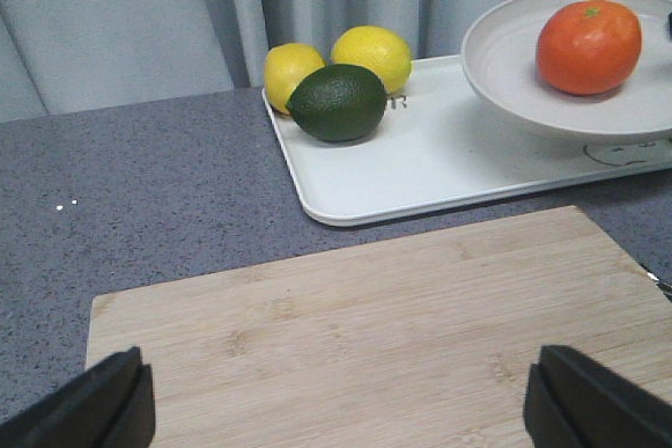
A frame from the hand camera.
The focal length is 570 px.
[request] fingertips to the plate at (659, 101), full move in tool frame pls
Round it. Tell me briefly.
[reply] Estimate: 0.23 meters right, 0.03 meters up and 0.31 meters forward.
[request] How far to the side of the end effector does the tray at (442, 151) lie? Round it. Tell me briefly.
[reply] Estimate: 0.09 meters right.
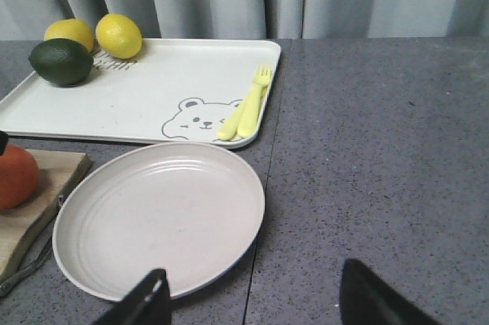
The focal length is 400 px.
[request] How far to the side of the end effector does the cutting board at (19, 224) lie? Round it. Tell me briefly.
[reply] Estimate: 0.23 meters left.
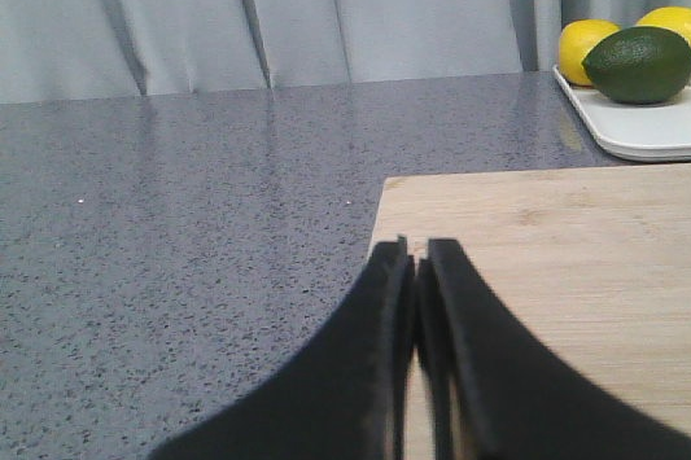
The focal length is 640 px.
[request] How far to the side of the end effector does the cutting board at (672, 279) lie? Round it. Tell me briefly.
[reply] Estimate: 0.11 meters right.
